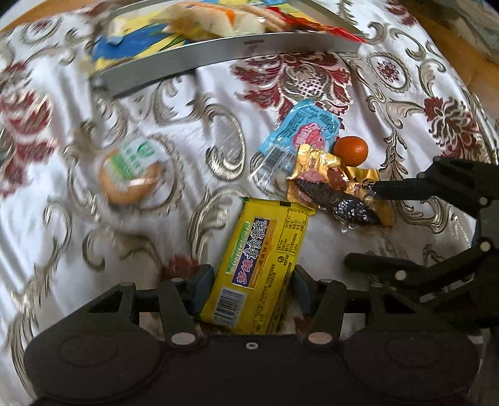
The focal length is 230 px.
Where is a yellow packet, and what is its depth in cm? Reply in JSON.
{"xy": [245, 300], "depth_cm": 13.5}
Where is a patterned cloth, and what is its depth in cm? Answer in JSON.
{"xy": [395, 93], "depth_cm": 25.5}
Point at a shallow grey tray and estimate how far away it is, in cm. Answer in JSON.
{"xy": [130, 75], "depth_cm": 18.2}
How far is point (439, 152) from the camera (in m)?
0.223
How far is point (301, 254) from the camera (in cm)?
16.9
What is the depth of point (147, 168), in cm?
15.2
